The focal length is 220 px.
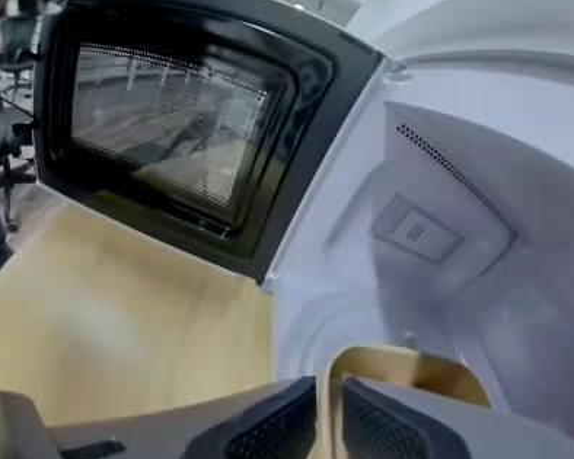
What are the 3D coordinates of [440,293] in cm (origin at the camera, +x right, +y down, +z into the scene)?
(23.7, 9.3, 27.8)

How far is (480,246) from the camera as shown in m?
0.229

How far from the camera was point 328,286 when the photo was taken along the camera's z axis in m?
0.237

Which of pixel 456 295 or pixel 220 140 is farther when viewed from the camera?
pixel 456 295

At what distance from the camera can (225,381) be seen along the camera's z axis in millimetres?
168

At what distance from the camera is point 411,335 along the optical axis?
0.220 m

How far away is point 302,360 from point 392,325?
131 millimetres

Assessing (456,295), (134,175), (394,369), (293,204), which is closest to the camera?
(394,369)

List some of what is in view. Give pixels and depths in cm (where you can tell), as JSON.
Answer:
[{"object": "food container", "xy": [426, 375], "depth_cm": 13.7}, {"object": "microwave", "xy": [558, 252]}]

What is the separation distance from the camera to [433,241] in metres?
0.239

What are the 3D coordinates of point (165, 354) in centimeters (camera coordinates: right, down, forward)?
(-11.4, 10.7, 17.1)

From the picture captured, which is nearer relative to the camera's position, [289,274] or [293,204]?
[293,204]

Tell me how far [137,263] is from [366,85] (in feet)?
0.900

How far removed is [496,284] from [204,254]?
1.285ft

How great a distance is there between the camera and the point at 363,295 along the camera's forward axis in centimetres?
24.3

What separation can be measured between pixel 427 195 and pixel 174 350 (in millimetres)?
284

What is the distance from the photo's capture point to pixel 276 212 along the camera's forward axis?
0.206 m

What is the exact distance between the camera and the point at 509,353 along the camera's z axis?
161mm
